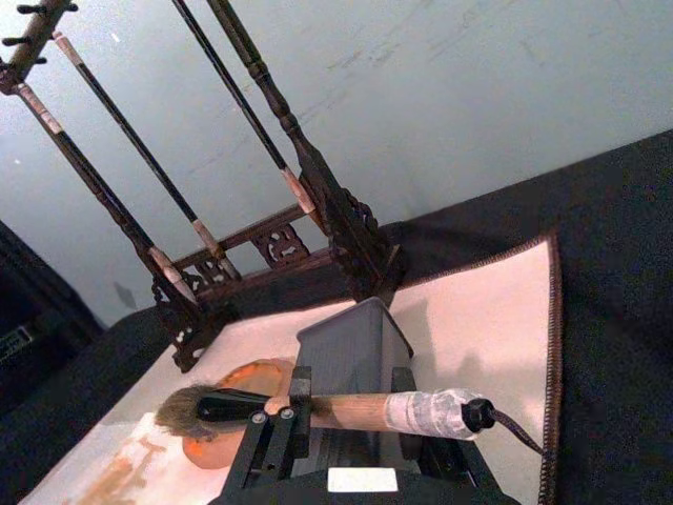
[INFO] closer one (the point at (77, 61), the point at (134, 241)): point at (77, 61)
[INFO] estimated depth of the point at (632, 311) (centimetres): 20.2
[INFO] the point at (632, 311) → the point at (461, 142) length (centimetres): 25.0
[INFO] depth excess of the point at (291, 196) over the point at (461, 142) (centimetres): 13.2
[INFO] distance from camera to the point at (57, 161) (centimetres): 72.8
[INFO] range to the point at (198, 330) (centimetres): 48.7
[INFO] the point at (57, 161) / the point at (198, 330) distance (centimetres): 48.2
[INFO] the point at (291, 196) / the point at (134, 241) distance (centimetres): 19.7
